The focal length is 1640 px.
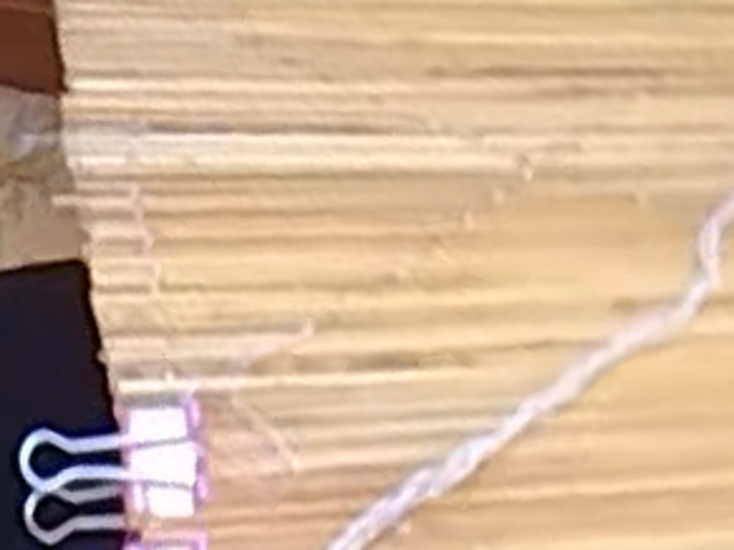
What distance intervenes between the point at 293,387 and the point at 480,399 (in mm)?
38

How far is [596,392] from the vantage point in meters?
0.343

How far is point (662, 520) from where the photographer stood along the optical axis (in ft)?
1.051

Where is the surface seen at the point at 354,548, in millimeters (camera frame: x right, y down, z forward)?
(-3, 50, 305)

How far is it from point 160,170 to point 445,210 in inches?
2.66

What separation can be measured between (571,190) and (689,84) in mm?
63

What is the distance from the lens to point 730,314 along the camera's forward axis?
37.0 cm

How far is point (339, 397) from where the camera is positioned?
13.09 inches

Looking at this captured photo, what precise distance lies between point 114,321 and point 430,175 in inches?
3.66

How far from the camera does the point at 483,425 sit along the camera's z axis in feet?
1.095

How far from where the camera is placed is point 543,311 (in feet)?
1.183

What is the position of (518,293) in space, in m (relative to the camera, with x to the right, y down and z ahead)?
(0.033, 0.004, 0.365)

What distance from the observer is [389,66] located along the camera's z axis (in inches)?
16.87

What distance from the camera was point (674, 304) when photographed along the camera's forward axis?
1.208ft

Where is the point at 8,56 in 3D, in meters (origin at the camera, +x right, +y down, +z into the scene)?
(-0.227, -0.138, 1.021)

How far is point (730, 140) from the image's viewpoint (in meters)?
0.423

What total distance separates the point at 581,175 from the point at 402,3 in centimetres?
8.2
